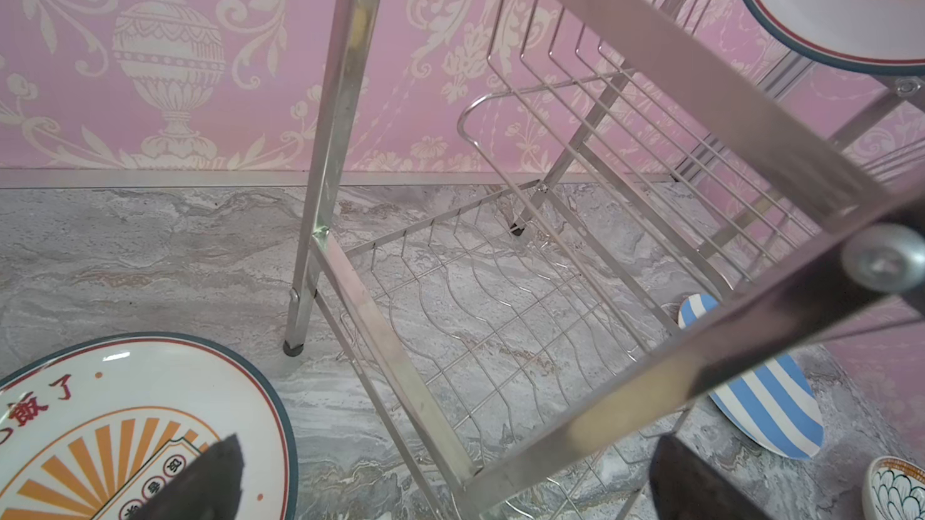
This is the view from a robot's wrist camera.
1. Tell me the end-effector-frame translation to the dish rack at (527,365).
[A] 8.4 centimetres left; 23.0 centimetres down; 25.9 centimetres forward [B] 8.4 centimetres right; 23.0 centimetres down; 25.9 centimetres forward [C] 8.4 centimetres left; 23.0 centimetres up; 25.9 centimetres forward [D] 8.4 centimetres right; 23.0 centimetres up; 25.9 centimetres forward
B
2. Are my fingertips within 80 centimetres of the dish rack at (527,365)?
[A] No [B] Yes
B
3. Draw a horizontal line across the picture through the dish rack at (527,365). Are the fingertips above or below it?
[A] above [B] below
B
